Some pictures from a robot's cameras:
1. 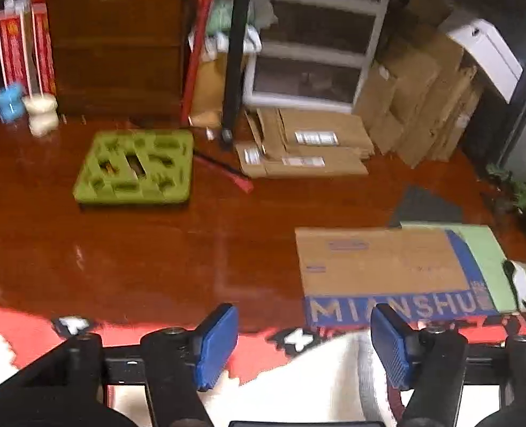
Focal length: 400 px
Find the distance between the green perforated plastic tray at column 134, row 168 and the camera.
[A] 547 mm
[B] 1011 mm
B
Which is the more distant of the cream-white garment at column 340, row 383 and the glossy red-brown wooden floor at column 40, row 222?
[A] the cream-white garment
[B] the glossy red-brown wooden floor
B
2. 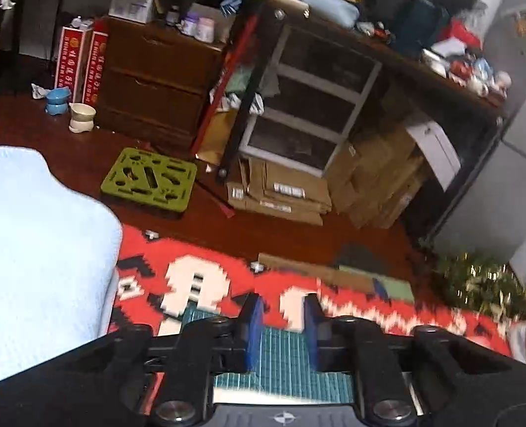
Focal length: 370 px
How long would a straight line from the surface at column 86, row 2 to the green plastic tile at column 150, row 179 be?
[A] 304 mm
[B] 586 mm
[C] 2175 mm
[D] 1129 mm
D
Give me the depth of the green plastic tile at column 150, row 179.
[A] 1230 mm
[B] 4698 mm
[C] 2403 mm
A
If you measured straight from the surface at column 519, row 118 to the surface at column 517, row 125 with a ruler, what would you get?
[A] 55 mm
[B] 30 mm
B
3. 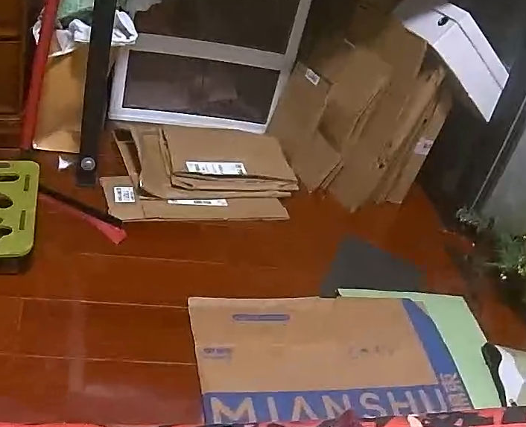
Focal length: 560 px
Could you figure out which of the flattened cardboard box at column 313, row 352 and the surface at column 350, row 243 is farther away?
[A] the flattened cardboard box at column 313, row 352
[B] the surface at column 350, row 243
B
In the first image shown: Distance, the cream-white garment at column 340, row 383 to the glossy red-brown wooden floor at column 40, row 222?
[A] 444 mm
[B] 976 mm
B
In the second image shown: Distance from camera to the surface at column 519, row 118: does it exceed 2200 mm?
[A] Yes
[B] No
B
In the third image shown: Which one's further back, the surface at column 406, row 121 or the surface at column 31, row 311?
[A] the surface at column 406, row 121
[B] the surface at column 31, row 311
A
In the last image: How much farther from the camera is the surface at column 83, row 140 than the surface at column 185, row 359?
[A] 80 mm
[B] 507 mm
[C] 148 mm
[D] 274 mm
D
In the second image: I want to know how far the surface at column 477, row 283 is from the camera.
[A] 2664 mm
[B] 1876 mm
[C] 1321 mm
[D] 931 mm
C
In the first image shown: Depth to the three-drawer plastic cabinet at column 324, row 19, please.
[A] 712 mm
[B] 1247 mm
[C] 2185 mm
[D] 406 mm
B
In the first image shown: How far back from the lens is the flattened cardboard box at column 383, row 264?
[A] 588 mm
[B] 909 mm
B
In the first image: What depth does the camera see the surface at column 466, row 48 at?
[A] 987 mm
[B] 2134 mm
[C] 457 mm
A
